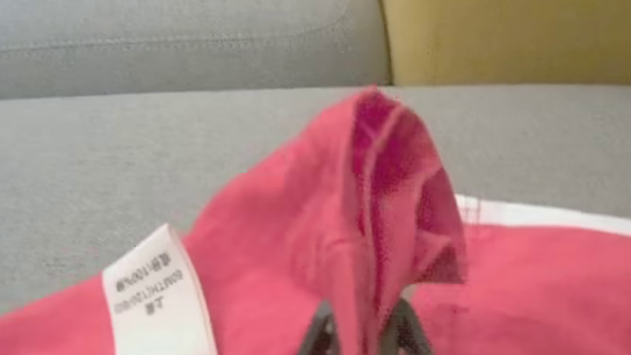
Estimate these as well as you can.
Compute the depth of the spot at x=15, y=104 in camera coordinates. 41.1cm from the camera.
Find the distance between the spot at x=0, y=205 and the camera. Approximately 31.1cm.
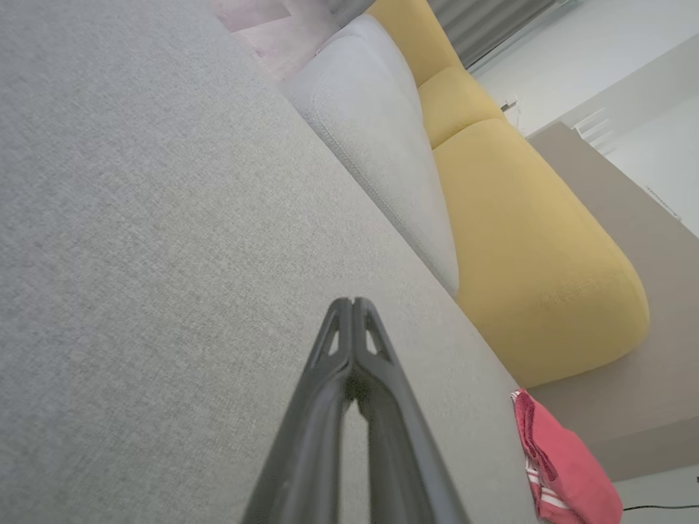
Compute the depth of the spot at x=41, y=356 in camera coordinates. 13.1cm from the camera.
Find the distance between the garment @ x=566, y=466 and the camera. Approximately 48.0cm.
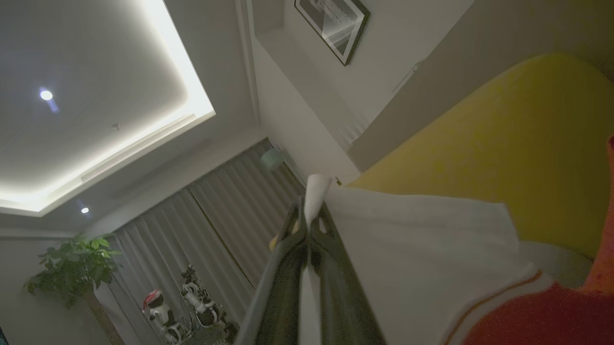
Compute the depth of the spot at x=61, y=152 in camera coordinates. 214.2cm from the camera.
Find the distance between the spot at x=423, y=63 and the camera. Approximately 87.4cm.
